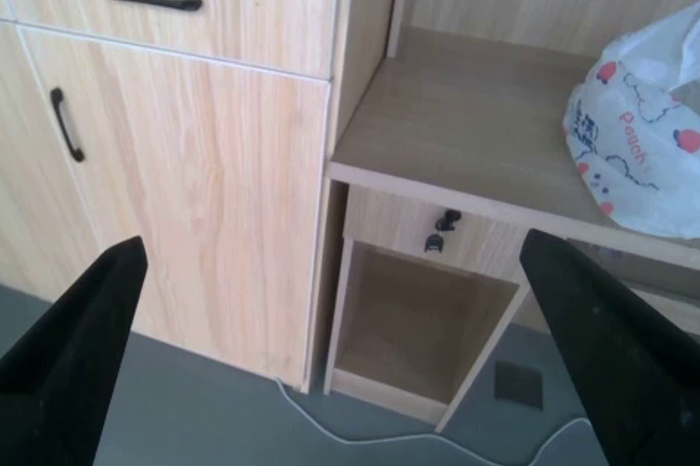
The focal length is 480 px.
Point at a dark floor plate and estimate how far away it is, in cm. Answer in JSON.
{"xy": [518, 385], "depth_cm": 108.2}
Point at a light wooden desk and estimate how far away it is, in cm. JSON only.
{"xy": [463, 115], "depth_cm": 67.3}
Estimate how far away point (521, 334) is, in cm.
116.1
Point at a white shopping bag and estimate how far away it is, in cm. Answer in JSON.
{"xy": [662, 131], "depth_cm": 50.9}
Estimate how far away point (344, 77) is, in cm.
55.0
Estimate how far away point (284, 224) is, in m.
0.702
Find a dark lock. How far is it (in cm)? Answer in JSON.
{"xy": [446, 225], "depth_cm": 60.9}
